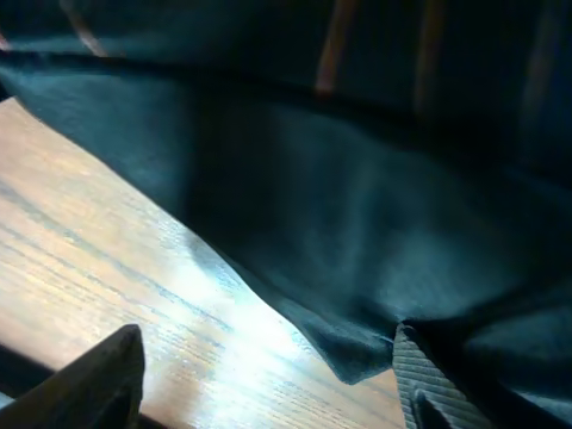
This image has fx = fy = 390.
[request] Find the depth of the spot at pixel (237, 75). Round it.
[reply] 3in
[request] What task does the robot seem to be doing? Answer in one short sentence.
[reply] It seems to be handling a piece of dark cloth on a wooden surface, perhaps to fold or move it.
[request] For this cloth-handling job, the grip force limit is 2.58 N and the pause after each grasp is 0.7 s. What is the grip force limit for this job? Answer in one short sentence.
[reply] The grip force limit is 2.58 N.
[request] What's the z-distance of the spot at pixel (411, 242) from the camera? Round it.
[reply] 3in
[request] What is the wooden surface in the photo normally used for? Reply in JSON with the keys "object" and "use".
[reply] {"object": "wooden surface", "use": "holding or supporting things placed on it"}
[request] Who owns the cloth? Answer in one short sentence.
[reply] I can't tell from the photo who owns the cloth.
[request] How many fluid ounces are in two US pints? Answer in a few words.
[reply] 32 US fluid ounces
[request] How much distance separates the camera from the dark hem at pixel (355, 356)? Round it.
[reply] 4in
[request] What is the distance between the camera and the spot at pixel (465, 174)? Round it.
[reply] 3in
